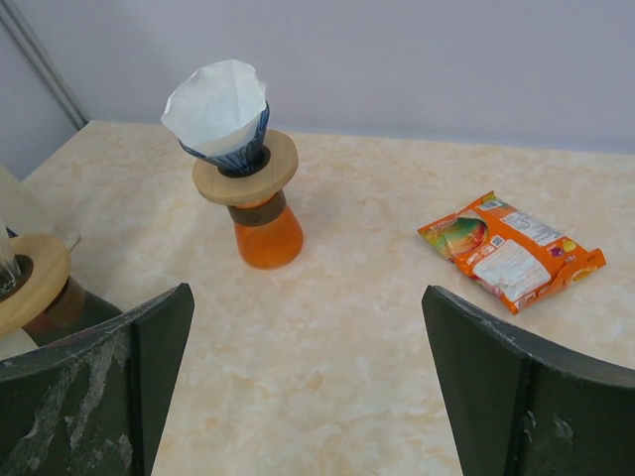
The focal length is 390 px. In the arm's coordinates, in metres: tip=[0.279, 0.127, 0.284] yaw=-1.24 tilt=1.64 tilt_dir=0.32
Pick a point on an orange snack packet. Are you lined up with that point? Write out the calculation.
Orange snack packet: at (511, 249)
Where the gripper would land if it went straight down: (358, 473)
Error right in the image ≈ 0.189 m
Error up in the image ≈ 0.203 m
Image right, in the arm's axes = (cos(yaw), sin(yaw)) = (cos(-1.24), sin(-1.24)) = (0.325, -0.946)
Image up, in the arm's axes = (-sin(yaw), cos(yaw)) = (0.946, 0.325)
Move = error right × image right + error up × image up = 0.189 × (0.325, -0.946) + 0.203 × (0.946, 0.325) = (0.253, -0.113) m
New position = tip + move = (0.279, 0.127) + (0.253, -0.113) = (0.532, 0.014) m
Distance to move = √(0.253² + (-0.113)²) = 0.277 m
Lined up (within 0.02 m)? 0.277 ≥ 0.02, so no
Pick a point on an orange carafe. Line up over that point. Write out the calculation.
Orange carafe: at (270, 241)
Where the gripper would land if it went straight down: (358, 473)
Error right in the image ≈ -0.086 m
Error up in the image ≈ 0.244 m
Image right, in the arm's axes = (cos(yaw), sin(yaw)) = (cos(-1.24), sin(-1.24)) = (0.325, -0.946)
Image up, in the arm's axes = (-sin(yaw), cos(yaw)) = (0.946, 0.325)
Move = error right × image right + error up × image up = -0.086 × (0.325, -0.946) + 0.244 × (0.946, 0.325) = (0.203, 0.161) m
New position = tip + move = (0.279, 0.127) + (0.203, 0.161) = (0.482, 0.288) m
Distance to move = √(0.203² + 0.161²) = 0.259 m
Lined up to begin with (within 0.02 m)? 0.259 ≥ 0.02, so no
